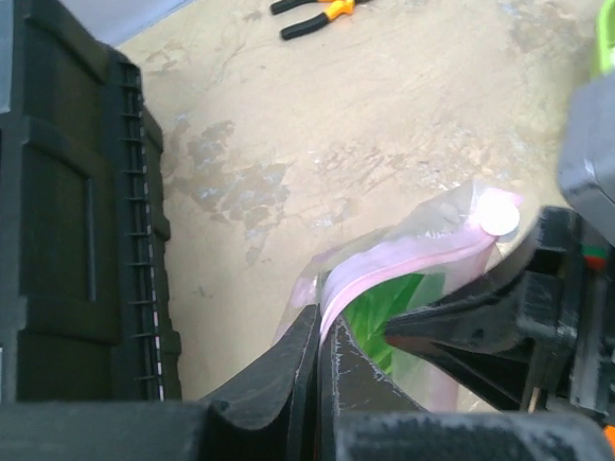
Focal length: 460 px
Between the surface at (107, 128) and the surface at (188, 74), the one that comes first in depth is the surface at (107, 128).
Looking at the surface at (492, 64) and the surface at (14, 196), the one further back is the surface at (492, 64).
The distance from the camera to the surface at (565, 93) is 483 millimetres.
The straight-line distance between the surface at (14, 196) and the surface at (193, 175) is 234 millimetres.
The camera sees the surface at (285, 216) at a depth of 482 millimetres.
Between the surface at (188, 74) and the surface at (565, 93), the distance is 433 millimetres.
